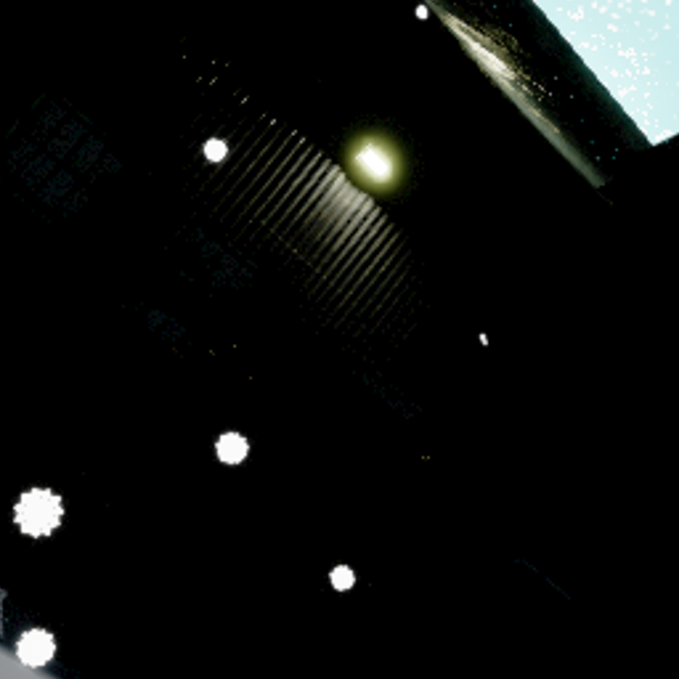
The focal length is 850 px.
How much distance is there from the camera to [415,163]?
12.6 metres

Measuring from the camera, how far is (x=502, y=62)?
332 inches

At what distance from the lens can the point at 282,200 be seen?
39.1 ft

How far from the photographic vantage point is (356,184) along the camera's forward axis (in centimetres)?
1231

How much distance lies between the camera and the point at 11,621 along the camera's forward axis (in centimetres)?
583

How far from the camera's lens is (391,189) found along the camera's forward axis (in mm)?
12542
